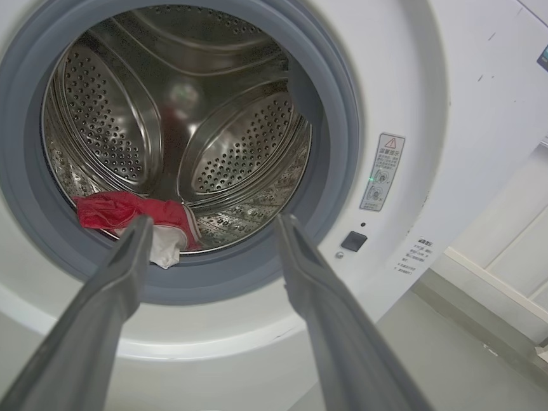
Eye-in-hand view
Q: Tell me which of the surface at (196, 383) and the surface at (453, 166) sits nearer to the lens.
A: surface at (453, 166)
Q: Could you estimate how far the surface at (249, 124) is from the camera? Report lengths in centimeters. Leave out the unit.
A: 67.3
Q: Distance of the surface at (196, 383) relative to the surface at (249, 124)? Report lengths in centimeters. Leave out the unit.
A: 49.3
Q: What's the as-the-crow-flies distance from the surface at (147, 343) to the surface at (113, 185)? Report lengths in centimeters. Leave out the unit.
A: 40.7
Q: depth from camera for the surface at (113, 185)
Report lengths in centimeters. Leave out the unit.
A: 66.2
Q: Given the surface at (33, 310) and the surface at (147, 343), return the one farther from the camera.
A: surface at (147, 343)
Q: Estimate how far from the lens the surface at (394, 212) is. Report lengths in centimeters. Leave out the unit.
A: 36.3
